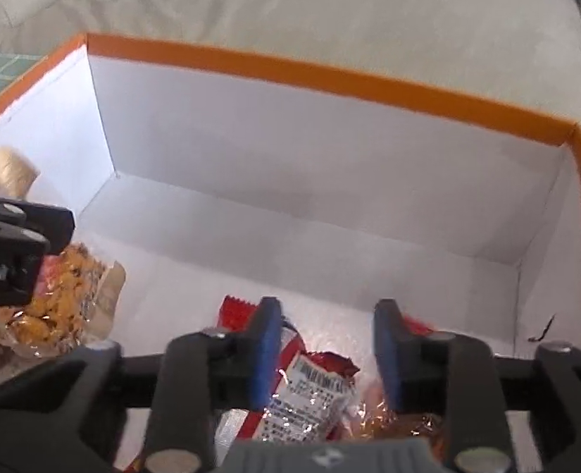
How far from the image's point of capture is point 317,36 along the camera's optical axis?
495 millimetres

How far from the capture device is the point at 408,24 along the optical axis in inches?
20.27

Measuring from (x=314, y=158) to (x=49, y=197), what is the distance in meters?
0.163

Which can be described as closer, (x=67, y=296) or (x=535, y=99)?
(x=67, y=296)

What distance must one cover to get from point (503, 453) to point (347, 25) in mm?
515

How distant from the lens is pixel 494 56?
0.482m

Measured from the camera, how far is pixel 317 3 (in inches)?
21.44

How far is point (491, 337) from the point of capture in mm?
272

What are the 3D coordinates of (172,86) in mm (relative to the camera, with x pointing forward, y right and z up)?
(289, -69, 85)

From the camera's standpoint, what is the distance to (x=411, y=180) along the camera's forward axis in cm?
28.2

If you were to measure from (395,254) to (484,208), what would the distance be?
61mm

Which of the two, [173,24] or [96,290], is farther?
[173,24]

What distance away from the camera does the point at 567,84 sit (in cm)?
46.8

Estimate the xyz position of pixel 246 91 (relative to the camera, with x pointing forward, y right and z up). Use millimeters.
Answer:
(275, -24, 77)

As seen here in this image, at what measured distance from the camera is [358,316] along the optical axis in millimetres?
285

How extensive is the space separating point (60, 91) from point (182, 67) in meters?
0.076

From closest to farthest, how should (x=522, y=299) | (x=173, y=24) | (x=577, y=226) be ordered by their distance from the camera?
(x=577, y=226) < (x=522, y=299) < (x=173, y=24)

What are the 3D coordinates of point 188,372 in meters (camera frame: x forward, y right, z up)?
(0.083, -0.017, -0.022)

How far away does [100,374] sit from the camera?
82mm

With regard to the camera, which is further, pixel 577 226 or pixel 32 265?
pixel 577 226

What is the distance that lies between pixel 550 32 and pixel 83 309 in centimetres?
56.5

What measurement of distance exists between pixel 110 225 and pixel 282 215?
112mm

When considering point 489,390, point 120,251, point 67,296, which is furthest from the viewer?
point 120,251
